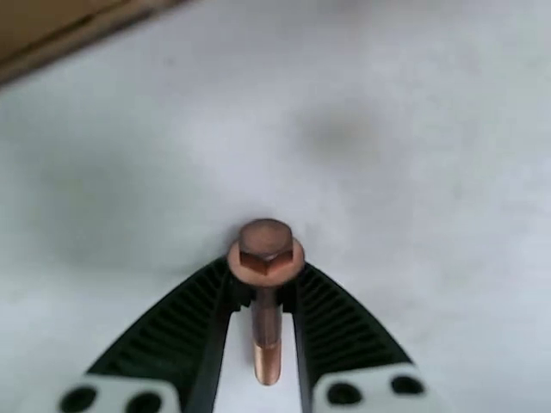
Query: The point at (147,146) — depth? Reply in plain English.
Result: The distance from the camera to the point at (147,146) comes out to 10.3 cm.
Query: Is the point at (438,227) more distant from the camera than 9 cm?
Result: yes
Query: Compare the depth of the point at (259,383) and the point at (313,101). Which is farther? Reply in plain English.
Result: For the point at (259,383) versus the point at (313,101), the deeper object is the point at (259,383).
